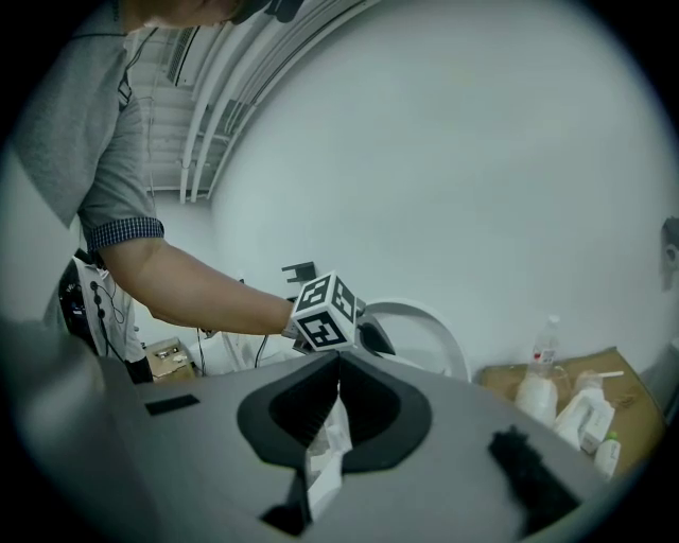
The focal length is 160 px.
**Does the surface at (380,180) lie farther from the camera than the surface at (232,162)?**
no

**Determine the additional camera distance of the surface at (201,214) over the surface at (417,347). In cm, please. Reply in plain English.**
It's 176.8 centimetres deeper.

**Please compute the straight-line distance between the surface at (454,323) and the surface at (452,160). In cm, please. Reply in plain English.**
approx 53.6 centimetres

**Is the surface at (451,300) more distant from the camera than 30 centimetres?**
yes

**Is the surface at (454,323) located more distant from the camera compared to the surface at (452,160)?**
yes

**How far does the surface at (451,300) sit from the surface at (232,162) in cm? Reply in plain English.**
224.6 centimetres or so.

